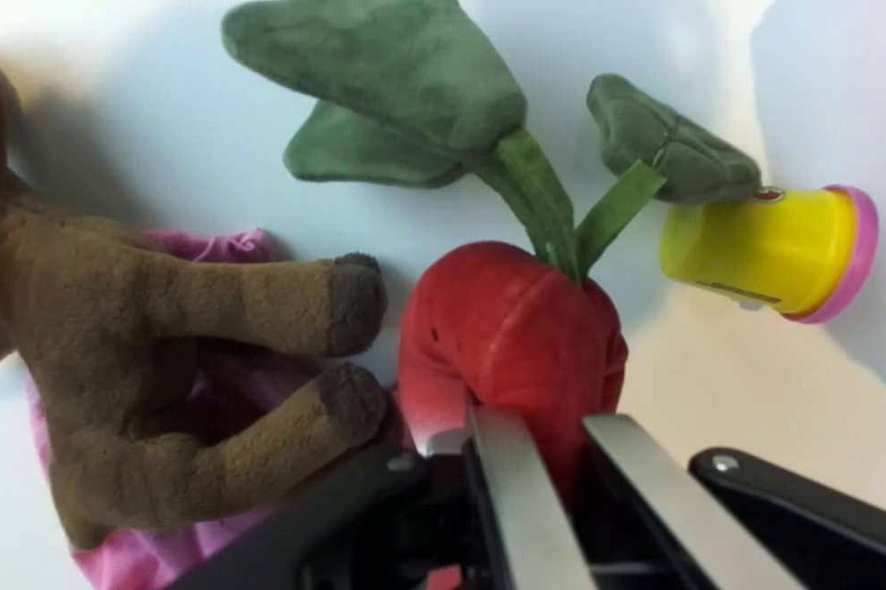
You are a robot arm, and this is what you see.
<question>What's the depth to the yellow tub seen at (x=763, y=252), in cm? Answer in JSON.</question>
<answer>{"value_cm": 23.0}</answer>
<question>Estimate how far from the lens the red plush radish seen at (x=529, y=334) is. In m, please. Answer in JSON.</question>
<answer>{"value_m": 0.128}</answer>
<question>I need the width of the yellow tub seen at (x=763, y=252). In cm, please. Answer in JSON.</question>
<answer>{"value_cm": 4.1}</answer>
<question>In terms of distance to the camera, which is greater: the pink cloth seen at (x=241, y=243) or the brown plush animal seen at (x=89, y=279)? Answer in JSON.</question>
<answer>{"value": "pink cloth"}</answer>
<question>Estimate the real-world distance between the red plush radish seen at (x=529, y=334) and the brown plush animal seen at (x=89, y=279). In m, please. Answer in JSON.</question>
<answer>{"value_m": 0.141}</answer>
